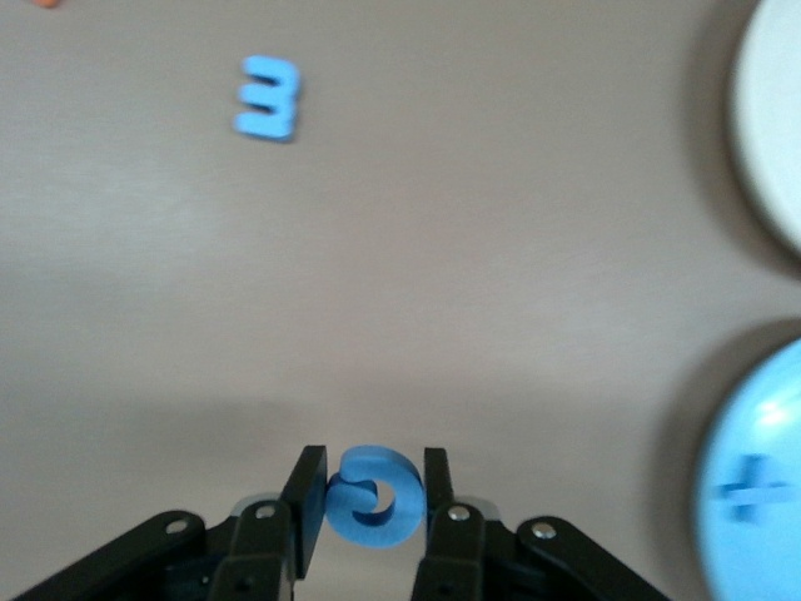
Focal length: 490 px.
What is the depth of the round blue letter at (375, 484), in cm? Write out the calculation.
True size ~ 3.2 cm
Edge pixels: (375, 446), (375, 547)
Size in the image = 547 - 446 = 101 px
Depth = focal length * true size / size in the image = 490 * 3.2 / 101 = 15.5 cm
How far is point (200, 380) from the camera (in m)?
0.225
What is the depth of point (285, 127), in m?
0.226
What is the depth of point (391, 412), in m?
0.235
